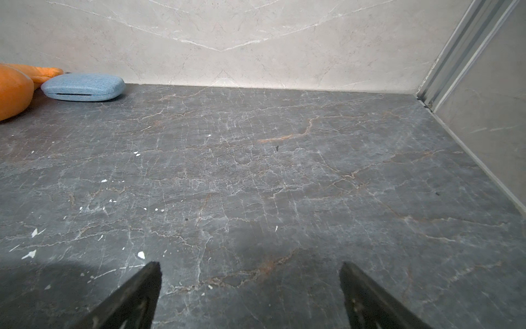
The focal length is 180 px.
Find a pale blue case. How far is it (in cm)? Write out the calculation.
Location: (79, 87)
Opposite edges: (82, 101), (83, 73)
Apparent size = √((83 - 82)² + (101 - 73)²) = 28 px
Real size ≈ 5.3 cm
Distance = focal length × real size / apparent size = 180 × 5.3 / 28 = 34.1 cm
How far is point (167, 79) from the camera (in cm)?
44.9
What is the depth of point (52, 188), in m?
0.23
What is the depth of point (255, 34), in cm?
37.3
